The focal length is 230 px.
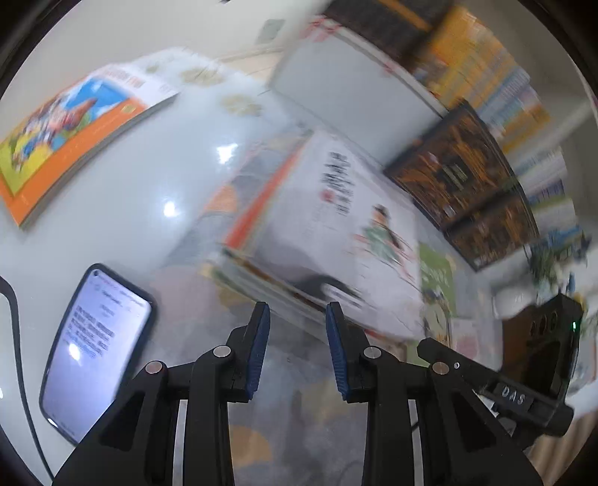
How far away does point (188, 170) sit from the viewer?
21.6cm

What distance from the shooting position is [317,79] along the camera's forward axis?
33.6 centimetres

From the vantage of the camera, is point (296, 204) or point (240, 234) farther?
point (296, 204)

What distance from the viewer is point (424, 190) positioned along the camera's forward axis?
405 mm

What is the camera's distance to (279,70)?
1.118 ft

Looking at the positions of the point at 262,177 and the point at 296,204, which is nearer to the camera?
the point at 296,204

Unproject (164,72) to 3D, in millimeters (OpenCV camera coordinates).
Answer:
(-236, -316, 266)

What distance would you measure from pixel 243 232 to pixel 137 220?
0.351 ft

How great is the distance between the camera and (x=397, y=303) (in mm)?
186

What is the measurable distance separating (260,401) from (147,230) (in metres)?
0.173

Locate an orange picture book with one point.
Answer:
(74, 131)

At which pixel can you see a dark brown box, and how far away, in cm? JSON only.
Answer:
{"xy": [467, 187], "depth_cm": 35.7}

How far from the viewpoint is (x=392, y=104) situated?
1.075 ft

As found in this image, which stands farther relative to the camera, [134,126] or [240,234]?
[134,126]

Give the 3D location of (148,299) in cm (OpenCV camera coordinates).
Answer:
(-11.1, 3.8, 14.4)

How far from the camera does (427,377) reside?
6.4cm

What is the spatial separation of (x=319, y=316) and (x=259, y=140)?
0.244 m

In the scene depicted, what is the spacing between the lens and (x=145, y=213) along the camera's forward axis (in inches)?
6.86

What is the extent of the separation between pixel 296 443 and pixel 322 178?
0.826 feet

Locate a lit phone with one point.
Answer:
(93, 347)
